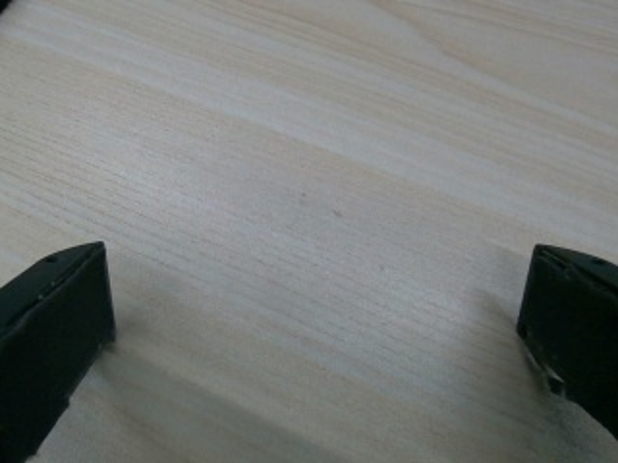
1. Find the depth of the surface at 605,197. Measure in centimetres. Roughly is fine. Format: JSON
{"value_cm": 12}
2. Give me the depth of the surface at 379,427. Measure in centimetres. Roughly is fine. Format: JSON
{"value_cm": 9}
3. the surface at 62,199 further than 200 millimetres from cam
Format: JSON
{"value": false}
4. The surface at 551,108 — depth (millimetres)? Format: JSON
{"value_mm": 136}
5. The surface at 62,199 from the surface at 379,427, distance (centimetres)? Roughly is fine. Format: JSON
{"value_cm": 10}
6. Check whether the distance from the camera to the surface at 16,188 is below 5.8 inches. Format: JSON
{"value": true}
